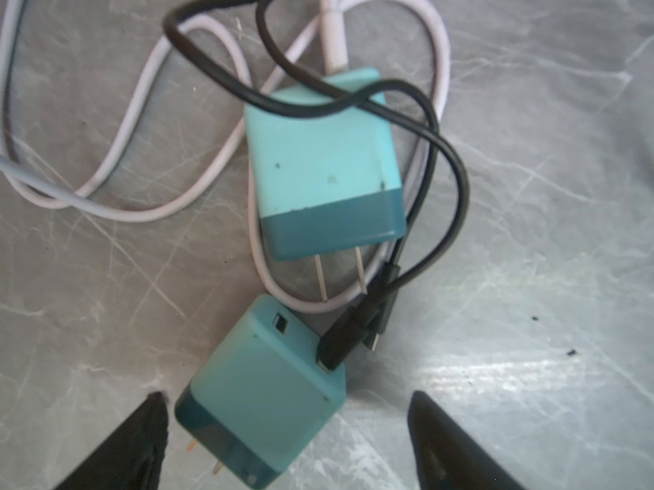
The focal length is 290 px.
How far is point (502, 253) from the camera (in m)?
0.102
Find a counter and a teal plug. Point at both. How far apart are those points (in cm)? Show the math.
Counter: pixel (16, 347), depth ≈ 13.2 cm
Teal plug: pixel (266, 406), depth ≈ 9.0 cm
Offset in the image plane ≈ 11.6 cm
Depth offset = 13.2 − 9.0 = 4.2 cm
Distance = √(offset in the image plane² + depth offset²) = √(11.6² + 4.2²) = 12.3 cm
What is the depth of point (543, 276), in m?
0.101
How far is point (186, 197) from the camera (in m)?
0.110
